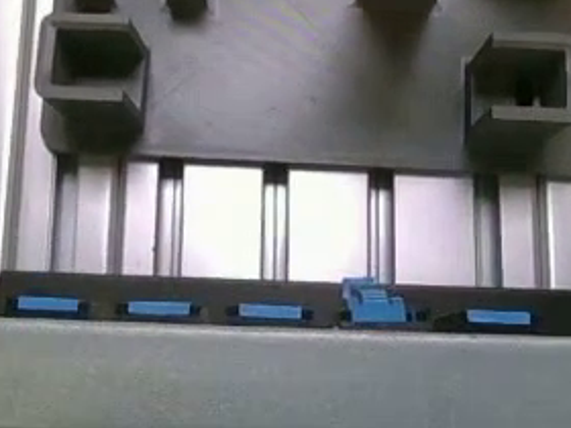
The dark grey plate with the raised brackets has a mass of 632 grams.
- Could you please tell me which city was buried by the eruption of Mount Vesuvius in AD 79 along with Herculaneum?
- Pompeii was buried along with Herculaneum.
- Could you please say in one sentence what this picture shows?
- The picture shows a close-up of a dark grey plate with raised brackets above a dark strip holding a row of small blue pieces.
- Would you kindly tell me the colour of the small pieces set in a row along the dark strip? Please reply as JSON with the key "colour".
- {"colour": "blue"}
- Which has the larger distance to the camera, the point at (353,347) or the point at (565,235)? Reply in plain English.
- It's the point at (565,235).
- Along the viewing direction, how far away is the grey fixture plate seen at (286,49)? Reply in plain English.
- 30.6 centimeters or so.
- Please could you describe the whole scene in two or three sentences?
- A dark grey plate with raised, open-sided brackets fills the upper part of the view, with bright, silvery panels separated by dark vertical lines below it. Beneath those, a dark strip holds a row of blue pieces, one of which stands up higher than the others. A plain grey surface runs along the bottom.
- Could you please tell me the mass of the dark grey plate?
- The dark grey plate has a mass of 632 grams.
- Is the camera closer to the point at (423,280) than to the point at (523,384)? Reply YES or NO.
- NO
- Work out how far the point at (547,45) is from the camera's viewpoint. Reply in plain English.
- I'd say 26.7 centimeters.
